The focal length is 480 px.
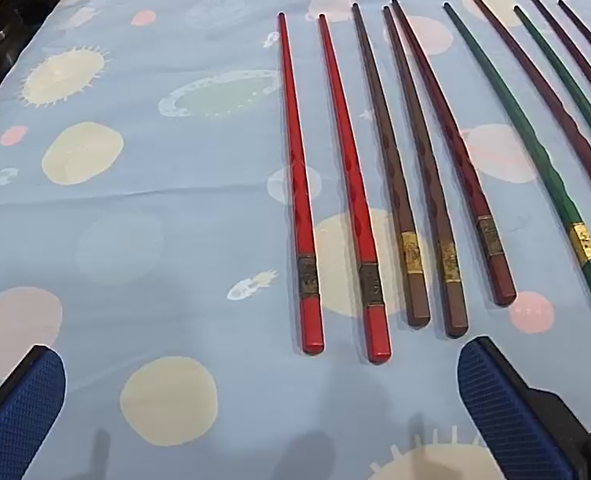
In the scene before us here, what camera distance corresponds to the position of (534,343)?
0.544 feet

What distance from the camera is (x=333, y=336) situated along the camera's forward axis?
0.17m

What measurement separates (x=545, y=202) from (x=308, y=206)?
111 millimetres

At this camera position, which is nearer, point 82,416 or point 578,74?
point 82,416

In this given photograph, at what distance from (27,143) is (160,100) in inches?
3.36

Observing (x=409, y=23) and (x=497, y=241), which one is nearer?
(x=497, y=241)

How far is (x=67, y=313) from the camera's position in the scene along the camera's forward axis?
185 millimetres

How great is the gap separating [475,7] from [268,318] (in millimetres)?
277

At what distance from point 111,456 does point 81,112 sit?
7.93 inches

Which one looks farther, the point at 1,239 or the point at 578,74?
the point at 578,74

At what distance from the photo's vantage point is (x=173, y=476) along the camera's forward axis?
14.6cm

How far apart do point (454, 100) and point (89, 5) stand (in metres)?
0.31

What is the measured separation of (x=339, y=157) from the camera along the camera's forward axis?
0.23 metres

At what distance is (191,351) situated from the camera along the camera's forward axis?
17.3 cm

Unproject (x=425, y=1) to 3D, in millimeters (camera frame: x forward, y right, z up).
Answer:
(314, 99, 172)

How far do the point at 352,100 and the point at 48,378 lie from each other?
0.676 ft

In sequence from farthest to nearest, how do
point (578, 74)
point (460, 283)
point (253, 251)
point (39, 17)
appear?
point (39, 17) → point (578, 74) → point (253, 251) → point (460, 283)

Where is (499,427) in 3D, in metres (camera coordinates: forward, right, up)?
(0.094, 0.045, -0.042)

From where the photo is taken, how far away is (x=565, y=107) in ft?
0.79

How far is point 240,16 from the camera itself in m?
0.31

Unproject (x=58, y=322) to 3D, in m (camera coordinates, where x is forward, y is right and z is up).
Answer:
(0.182, -0.098, -0.036)

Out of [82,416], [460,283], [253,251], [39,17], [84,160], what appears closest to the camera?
[82,416]

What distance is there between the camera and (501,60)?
10.55 inches
